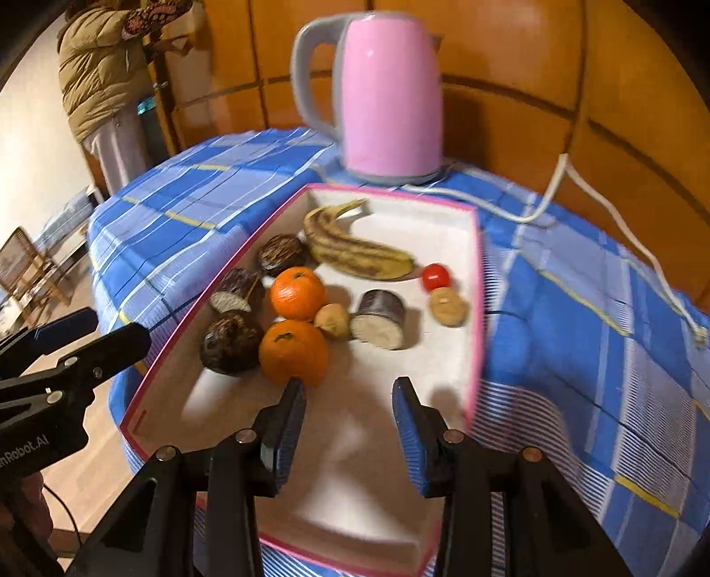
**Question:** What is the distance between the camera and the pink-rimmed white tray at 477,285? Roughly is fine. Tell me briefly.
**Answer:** Roughly 179 mm from the viewpoint.

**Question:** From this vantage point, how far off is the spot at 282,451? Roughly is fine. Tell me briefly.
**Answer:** About 69 mm from the camera.

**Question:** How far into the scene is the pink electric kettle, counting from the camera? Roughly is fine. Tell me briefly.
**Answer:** Roughly 264 mm.

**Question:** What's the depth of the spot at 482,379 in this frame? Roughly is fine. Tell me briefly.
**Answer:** 161 mm.

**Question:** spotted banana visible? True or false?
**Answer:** true

